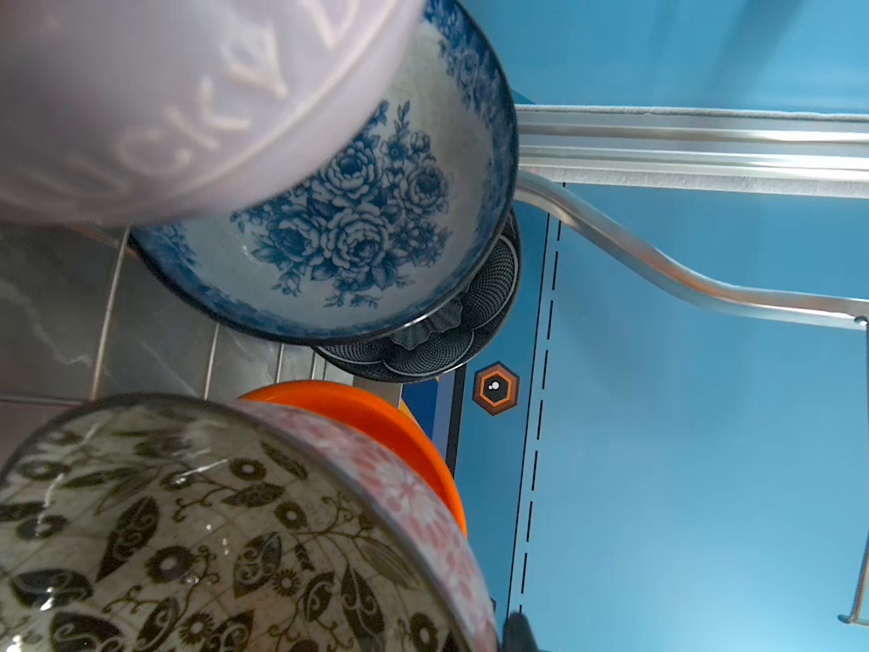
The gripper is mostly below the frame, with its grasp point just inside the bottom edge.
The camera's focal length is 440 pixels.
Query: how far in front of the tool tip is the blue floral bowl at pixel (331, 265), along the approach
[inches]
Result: Ignoring sideways offset, the blue floral bowl at pixel (331, 265) is ahead of the fingertips along the approach axis by 4.4 inches.
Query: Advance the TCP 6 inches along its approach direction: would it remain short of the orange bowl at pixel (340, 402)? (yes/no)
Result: no
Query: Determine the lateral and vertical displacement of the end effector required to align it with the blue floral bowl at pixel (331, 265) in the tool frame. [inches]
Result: In gripper coordinates, pointing the fingers straight at the blue floral bowl at pixel (331, 265) calls for a shift of 2.5 inches left and 2.0 inches up.
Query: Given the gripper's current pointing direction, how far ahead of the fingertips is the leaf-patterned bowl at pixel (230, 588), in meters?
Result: Along the tool axis, the leaf-patterned bowl at pixel (230, 588) sits beyond the tool tip by 0.021 meters.
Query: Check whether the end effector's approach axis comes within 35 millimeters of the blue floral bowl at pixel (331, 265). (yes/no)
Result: no
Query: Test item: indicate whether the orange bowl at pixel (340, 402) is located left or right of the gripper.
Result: To reach the orange bowl at pixel (340, 402), the hand has to go left.
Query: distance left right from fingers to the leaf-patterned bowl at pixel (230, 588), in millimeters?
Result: To line the gripper up with the leaf-patterned bowl at pixel (230, 588), it needs to move 71 millimeters left.
